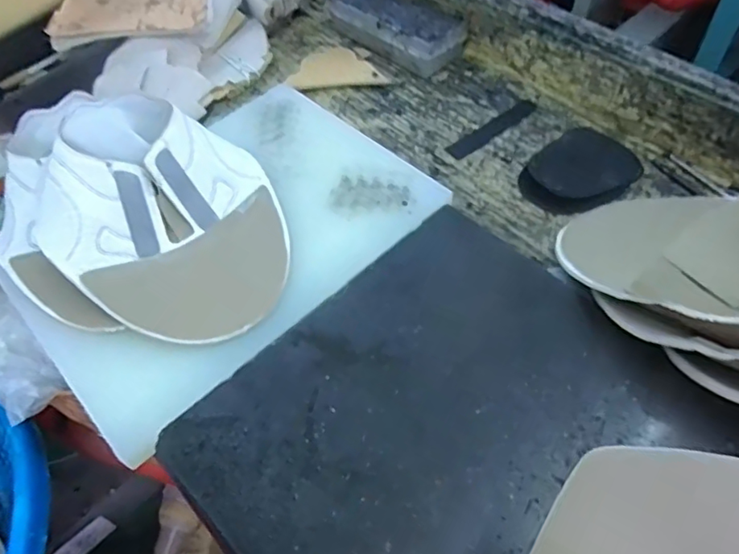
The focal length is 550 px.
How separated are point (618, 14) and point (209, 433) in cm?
206.0

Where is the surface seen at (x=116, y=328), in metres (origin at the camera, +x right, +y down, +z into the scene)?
(-0.203, 0.041, 0.441)

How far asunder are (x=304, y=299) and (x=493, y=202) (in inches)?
8.50

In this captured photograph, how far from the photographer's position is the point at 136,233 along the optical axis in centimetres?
47.0

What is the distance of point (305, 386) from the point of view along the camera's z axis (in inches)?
15.69

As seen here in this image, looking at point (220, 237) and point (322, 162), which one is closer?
point (220, 237)

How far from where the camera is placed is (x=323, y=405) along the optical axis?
0.390m

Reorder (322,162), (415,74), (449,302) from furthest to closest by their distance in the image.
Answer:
(415,74), (322,162), (449,302)

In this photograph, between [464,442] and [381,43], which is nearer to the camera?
[464,442]

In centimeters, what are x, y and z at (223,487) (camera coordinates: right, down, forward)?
(-9.7, 13.9, 36.4)

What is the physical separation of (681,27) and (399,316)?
1.713 m

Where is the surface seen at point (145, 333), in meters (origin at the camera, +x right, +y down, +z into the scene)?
(-0.178, 0.045, 0.436)

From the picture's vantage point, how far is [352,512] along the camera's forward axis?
348 mm

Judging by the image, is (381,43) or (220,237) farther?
(381,43)

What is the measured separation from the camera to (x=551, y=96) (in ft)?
2.027

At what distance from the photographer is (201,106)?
637 mm

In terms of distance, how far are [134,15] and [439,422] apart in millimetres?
599

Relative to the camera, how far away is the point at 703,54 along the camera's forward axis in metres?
1.556

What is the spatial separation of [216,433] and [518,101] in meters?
0.472

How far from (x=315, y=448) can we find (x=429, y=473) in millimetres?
78

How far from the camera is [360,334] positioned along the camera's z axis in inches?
16.65

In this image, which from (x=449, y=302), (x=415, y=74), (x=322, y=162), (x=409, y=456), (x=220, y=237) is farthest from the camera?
(x=415, y=74)

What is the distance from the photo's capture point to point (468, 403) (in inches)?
15.15
